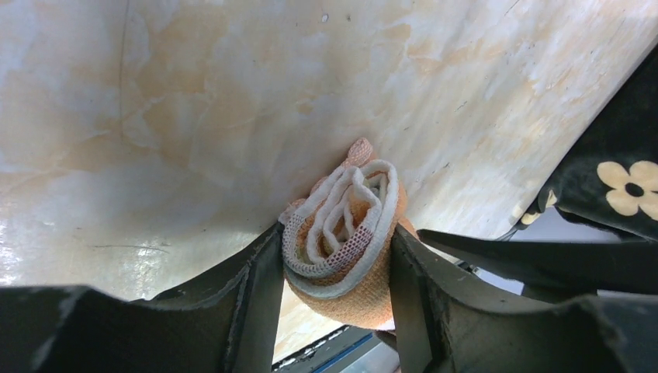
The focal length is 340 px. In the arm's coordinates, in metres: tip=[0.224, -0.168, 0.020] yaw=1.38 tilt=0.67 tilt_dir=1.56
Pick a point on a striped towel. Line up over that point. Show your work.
Striped towel: pixel (341, 221)
Where the gripper would land: (313, 208)
Gap right in the picture ≈ -0.004 m
Gap up in the picture ≈ 0.017 m, ignoring height (the point only appears below the landing spot because of the viewpoint)
Picture right, in the arm's axes = (cos(yaw), sin(yaw)) = (cos(1.38), sin(1.38)) = (0.190, 0.982)
Picture up, in the arm's axes = (-sin(yaw), cos(yaw)) = (-0.982, 0.190)
Move = gap right × picture right + gap up × picture up = -0.004 × (0.190, 0.982) + 0.017 × (-0.982, 0.190) = (-0.017, -0.001) m
Goal = tip + move = (0.224, -0.168) + (-0.017, -0.001) = (0.207, -0.169) m
Distance to move = √((-0.017)² + (-0.001)²) = 0.017 m
Lined up to begin with (within 0.02 m)? 0.017 < 0.02, so yes
